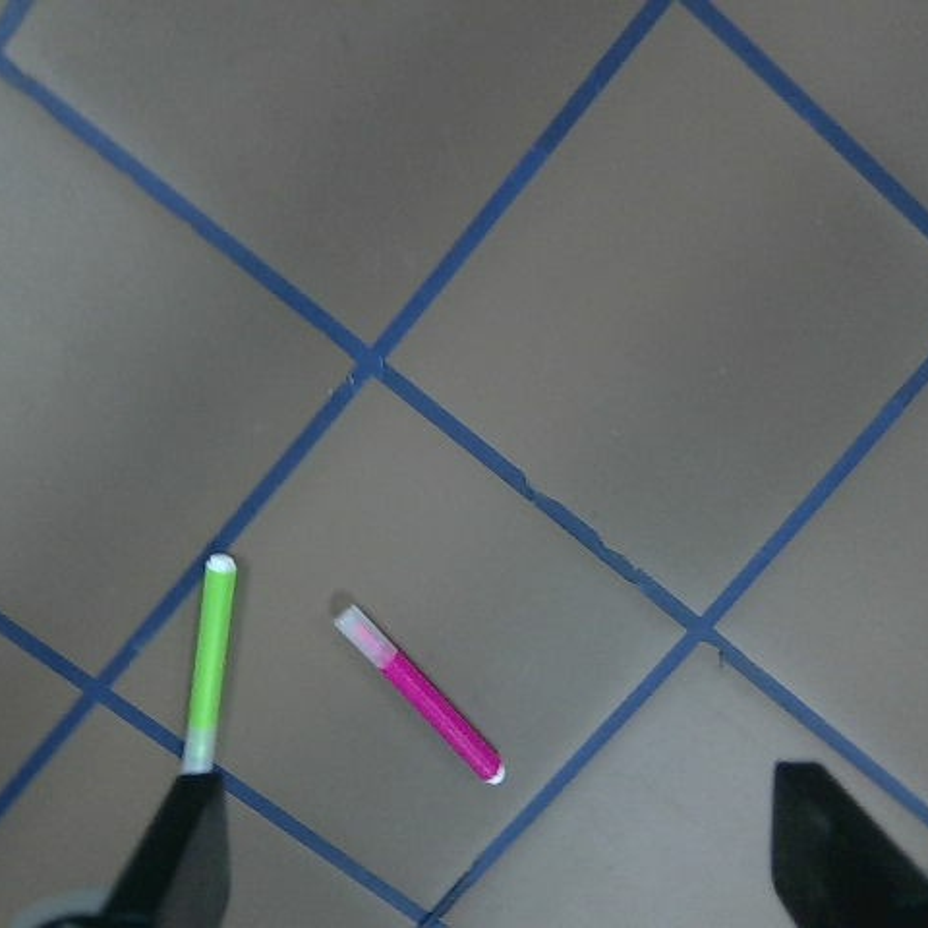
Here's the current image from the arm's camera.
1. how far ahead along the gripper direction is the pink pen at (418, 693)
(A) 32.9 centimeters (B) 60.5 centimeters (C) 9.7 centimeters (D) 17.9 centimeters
(A)
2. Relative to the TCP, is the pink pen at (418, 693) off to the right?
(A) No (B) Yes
(A)
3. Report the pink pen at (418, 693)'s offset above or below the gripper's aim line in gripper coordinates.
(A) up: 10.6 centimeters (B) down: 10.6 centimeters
(B)
